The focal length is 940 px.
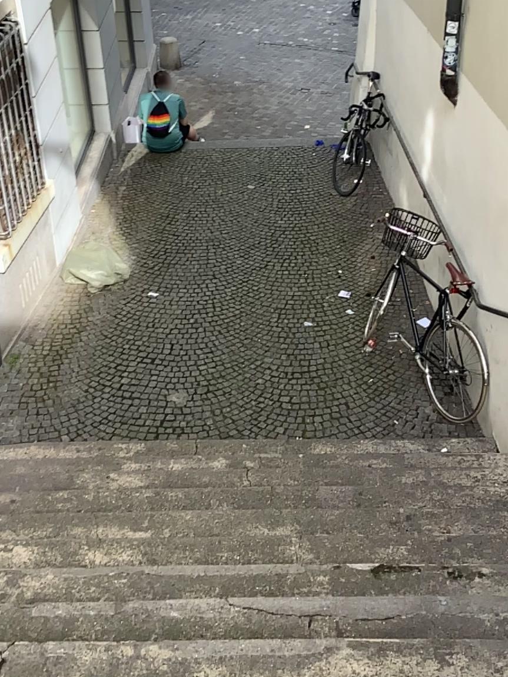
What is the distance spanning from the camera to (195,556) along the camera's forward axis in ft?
13.0

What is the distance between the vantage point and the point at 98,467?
5.11 metres

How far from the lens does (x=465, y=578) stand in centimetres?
366

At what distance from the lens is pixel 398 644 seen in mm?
3103

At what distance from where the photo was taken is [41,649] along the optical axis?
3.12 metres

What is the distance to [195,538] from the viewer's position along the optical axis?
4166 millimetres

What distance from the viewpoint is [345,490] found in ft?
15.6

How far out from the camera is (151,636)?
10.6 ft
